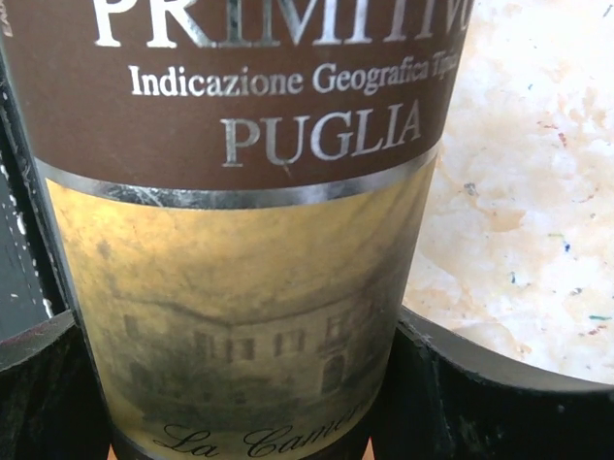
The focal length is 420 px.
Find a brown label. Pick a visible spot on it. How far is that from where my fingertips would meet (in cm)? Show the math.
Where the fingertips would meet: at (245, 288), depth ≈ 14.9 cm
Brown label: at (191, 91), depth ≈ 5.2 cm
Ahead = object depth - fingertip depth = 5.2 - 14.9 = -9.7 cm
Right of the fingertips ≈ -0.4 cm
Down from the fingertips ≈ -3.8 cm
Straight-line distance = √(ahead² + right² + down²) = √((-9.7)² + (-0.4)² + (-3.8)²) = 10.4 cm
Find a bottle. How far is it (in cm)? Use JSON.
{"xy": [234, 115], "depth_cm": 5.3}
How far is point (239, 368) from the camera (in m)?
0.071
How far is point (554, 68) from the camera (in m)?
0.235
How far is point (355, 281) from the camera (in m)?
0.070
